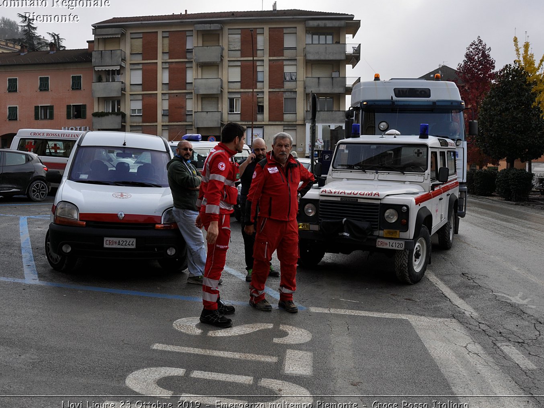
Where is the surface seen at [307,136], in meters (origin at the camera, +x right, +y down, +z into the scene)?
(3.08, -5.84, 47.80)

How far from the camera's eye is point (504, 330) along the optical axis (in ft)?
18.4

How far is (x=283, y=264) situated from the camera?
19.7 ft

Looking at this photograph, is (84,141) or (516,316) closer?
(516,316)

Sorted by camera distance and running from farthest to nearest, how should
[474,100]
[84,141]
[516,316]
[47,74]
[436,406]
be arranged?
[47,74], [474,100], [84,141], [516,316], [436,406]

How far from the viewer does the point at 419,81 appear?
1294 cm

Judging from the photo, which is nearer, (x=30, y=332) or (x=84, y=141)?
(x=30, y=332)

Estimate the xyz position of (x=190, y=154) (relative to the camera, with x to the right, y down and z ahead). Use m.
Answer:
(-1.08, -0.65, 7.25)

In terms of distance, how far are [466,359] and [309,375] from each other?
1477mm

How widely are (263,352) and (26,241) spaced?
6735 mm

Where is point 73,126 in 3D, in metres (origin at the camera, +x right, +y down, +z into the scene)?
(-18.65, -7.32, 51.51)

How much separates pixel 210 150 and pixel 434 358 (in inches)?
530

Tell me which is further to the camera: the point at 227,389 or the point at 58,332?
the point at 58,332

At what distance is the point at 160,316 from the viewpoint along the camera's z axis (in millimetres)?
5646

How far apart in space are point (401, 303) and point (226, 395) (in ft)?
10.8

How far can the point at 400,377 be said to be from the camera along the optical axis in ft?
13.9

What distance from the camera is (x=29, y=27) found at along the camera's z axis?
78144 mm

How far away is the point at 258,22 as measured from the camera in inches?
1934

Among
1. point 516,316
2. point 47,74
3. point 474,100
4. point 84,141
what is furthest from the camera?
point 47,74

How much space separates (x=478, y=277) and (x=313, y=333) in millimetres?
3982

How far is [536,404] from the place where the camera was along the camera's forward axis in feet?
12.6

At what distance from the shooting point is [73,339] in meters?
4.81

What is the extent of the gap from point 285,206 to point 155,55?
48236mm
